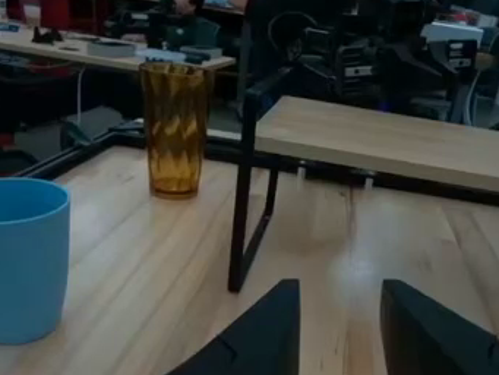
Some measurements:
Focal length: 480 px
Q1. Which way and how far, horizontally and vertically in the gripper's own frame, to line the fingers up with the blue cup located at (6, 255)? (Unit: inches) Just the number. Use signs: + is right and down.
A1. -7.9, 2.6

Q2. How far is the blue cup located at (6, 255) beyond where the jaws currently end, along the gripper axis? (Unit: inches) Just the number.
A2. 6.9

